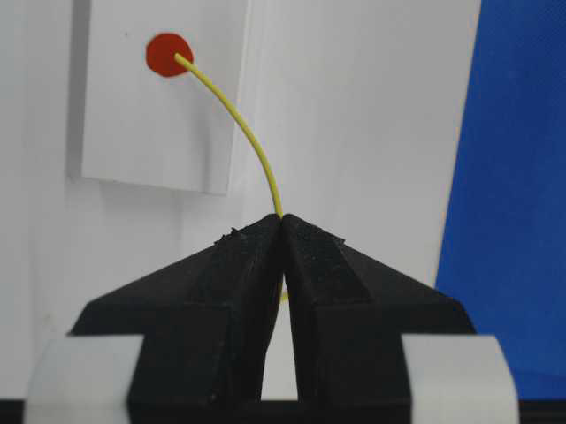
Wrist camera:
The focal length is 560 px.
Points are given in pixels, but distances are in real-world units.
Question: Straight-line distance, the spot at 344,263 to the spot at 253,179? Round it.
Answer: 13 cm.

Question: Which is the far one, the spot at 181,91 or the spot at 344,263?
Answer: The spot at 181,91.

Question: If I'm looking through this camera, how far away is the spot at 529,222? Round it.
Answer: 24 cm.

Question: For the spot at 287,366 and the spot at 142,341, whose distance to the camera is larger?
Answer: The spot at 287,366.

